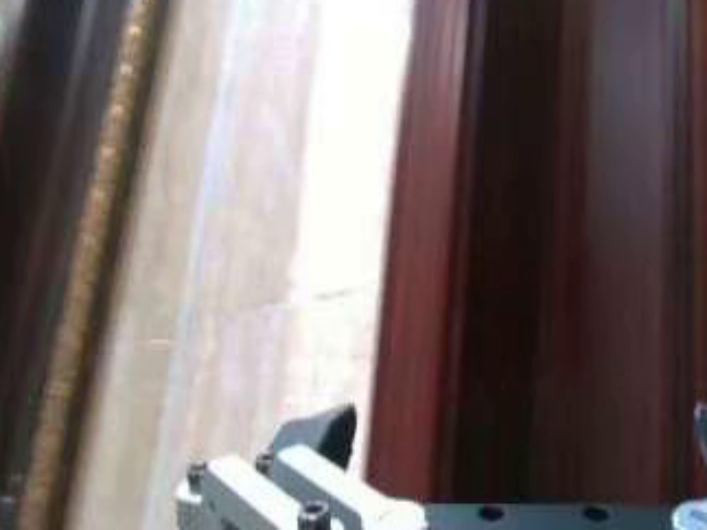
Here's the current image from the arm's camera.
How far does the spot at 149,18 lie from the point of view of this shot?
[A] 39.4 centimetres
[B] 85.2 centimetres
[B]
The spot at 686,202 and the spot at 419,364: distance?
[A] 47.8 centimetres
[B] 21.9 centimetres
[B]
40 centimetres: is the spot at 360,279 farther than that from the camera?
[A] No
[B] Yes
[B]
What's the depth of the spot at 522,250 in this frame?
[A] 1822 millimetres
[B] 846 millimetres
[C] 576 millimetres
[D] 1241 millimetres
[C]
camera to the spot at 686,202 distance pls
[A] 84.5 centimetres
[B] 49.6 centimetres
[B]
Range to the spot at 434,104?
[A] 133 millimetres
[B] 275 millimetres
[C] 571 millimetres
[C]
